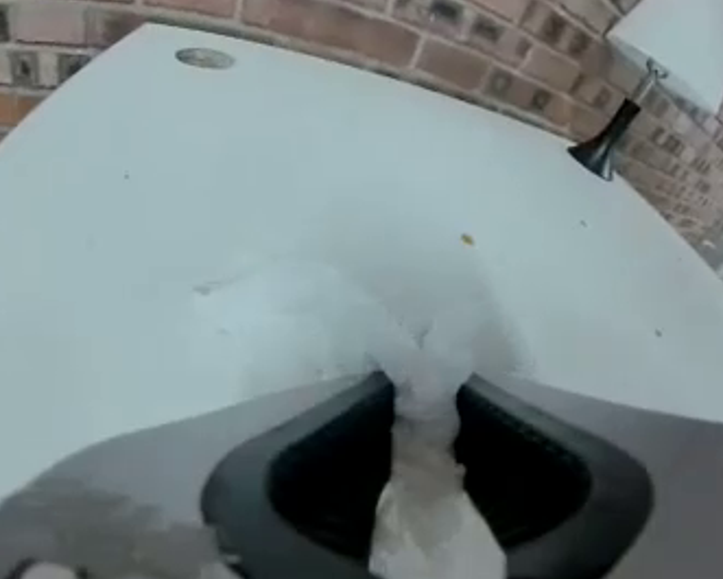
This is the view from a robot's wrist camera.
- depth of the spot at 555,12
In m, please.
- Roughly 0.328 m
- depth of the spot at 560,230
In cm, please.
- Roughly 26.4 cm
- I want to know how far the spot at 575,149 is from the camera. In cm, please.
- Roughly 45.7 cm
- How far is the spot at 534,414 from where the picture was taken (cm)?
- Roughly 8.0 cm
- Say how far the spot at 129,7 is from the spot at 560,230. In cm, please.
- Roughly 53.7 cm
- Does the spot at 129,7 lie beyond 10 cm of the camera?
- Yes
